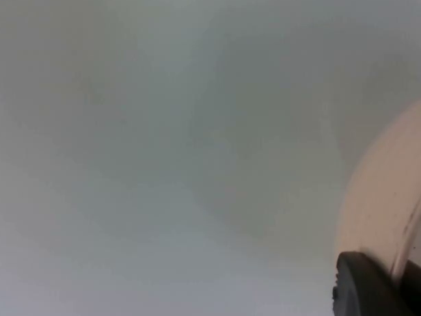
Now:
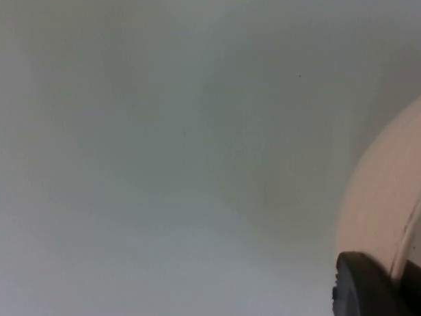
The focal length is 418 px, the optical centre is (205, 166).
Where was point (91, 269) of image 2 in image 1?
[65, 280]
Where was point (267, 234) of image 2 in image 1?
[240, 205]
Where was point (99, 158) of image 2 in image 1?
[45, 165]
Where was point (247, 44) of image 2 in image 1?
[175, 9]
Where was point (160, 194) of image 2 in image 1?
[119, 189]
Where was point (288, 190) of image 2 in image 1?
[252, 155]
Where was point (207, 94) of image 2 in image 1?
[144, 72]
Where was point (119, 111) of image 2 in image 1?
[54, 111]
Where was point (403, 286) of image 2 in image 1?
on the gripper
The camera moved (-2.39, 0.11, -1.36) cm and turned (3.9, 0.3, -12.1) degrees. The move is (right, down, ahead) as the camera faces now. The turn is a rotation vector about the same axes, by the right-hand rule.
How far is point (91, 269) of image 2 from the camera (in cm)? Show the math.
In image 1: (65, 280)
Lens distortion: small
Without the rotation = (65, 280) rotated by (-3.9, -0.3, 12.1) degrees = (36, 278)
Parallax in x = 36 − 91 = -55 px
Pixels from centre = 36 − 205 = -169 px
Depth = (focal length × move right − pixels from centre × move ahead) / parallax = (418 × (-2.39) − (-169) × (-1.36)) / (-55) = (-999.02 − 229.84) / (-55) = -1228.86 / (-55) = 22.3 cm
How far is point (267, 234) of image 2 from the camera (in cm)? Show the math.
In image 1: (240, 205)
Lens distortion: small
Without the rotation = (240, 205) rotated by (-3.9, -0.3, 12.1) degrees = (226, 240)
Parallax in x = 226 − 267 = -41 px
Pixels from centre = 226 − 205 = 21 px
Depth = (focal length × move right − pixels from centre × move ahead) / parallax = (418 × (-2.39) − 21 × (-1.36)) / (-41) = (-999.02 − (-28.56)) / (-41) = -970.46 / (-41) = 23.7 cm
